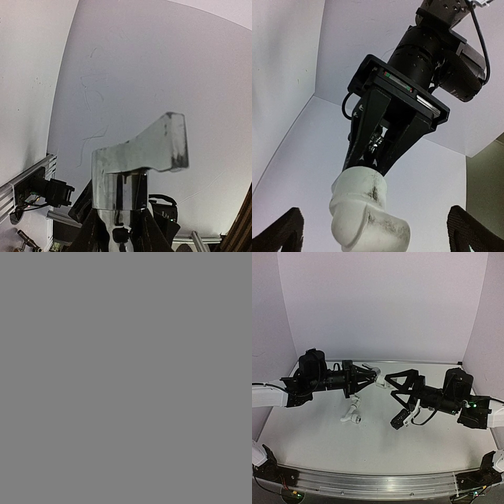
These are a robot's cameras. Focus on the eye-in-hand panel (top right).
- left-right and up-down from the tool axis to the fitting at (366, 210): left by 0.007 meters; up by 0.008 meters
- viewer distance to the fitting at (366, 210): 0.089 meters
